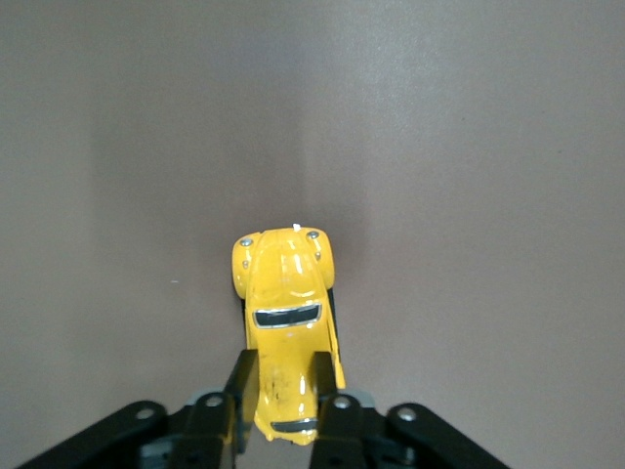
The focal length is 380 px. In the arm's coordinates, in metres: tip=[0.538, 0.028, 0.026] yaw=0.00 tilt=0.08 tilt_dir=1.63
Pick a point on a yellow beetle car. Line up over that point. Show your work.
Yellow beetle car: at (283, 266)
Spot straight below the gripper: (290, 373)
Offset right in the picture ≈ -0.001 m
Offset up in the picture ≈ 0.048 m
Picture right, in the arm's axes = (cos(yaw), sin(yaw)) = (cos(0.00), sin(0.00)) = (1.000, 0.000)
Picture up, in the arm's axes = (-sin(yaw), cos(yaw)) = (0.000, 1.000)
Move = offset right · picture right + offset up · picture up = -0.001 · (1.000, 0.000) + 0.048 · (0.000, 1.000) = (-0.001, 0.048) m
Target = tip + move = (0.538, 0.028) + (-0.001, 0.048) = (0.537, 0.076) m
Distance to move = √((-0.001)² + 0.048²) = 0.048 m
Lined up before moving (within 0.02 m)? 0.048 ≥ 0.02, so no
